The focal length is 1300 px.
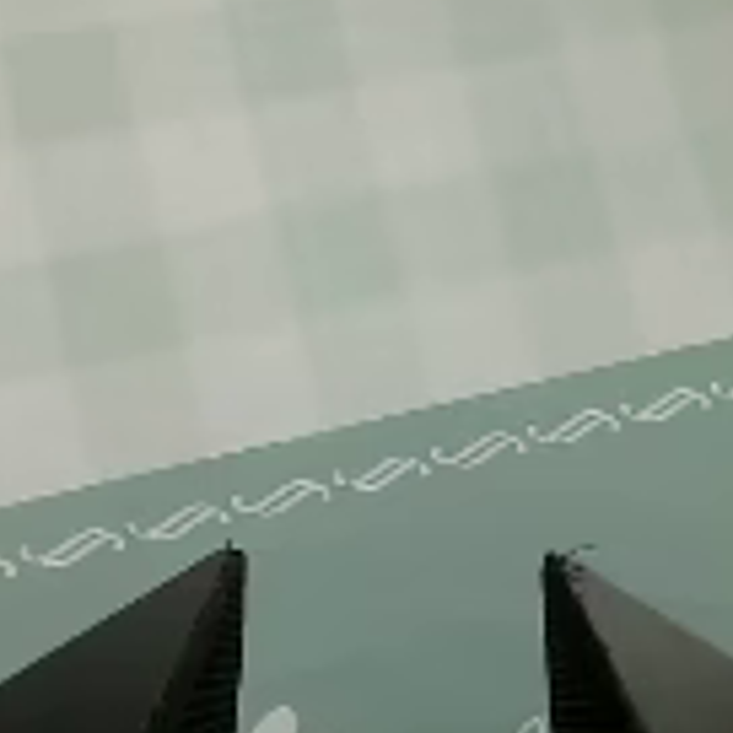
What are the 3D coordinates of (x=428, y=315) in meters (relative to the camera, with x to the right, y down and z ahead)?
(0.021, -0.018, 0.444)

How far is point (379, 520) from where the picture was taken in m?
0.429

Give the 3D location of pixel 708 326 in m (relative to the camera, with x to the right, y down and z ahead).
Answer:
(0.121, -0.014, 0.456)

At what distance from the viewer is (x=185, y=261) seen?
437 millimetres

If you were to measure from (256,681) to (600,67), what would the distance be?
247mm

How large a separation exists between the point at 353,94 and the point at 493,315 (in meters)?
0.092

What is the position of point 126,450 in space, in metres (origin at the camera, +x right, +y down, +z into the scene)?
(-0.078, 0.027, 0.423)

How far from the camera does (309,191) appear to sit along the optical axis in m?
0.447

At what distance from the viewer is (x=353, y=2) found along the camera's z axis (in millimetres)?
461

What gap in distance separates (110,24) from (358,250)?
115mm

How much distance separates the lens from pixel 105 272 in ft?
1.421

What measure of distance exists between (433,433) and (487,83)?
0.128 meters

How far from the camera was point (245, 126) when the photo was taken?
44.8cm

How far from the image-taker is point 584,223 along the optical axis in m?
0.457

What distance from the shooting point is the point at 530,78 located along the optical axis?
464 mm

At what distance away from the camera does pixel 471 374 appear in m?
0.442

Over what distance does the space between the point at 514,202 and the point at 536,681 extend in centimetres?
16.5

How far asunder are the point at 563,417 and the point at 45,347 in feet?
0.573
